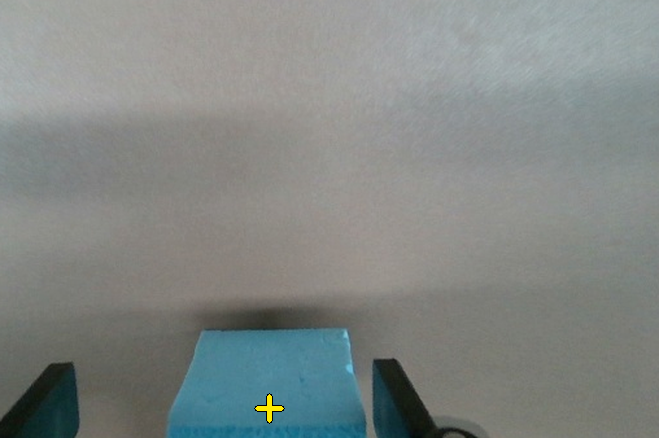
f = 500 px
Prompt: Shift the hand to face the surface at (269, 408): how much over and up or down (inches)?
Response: Right 0.5 inches and down 0.0 inches.

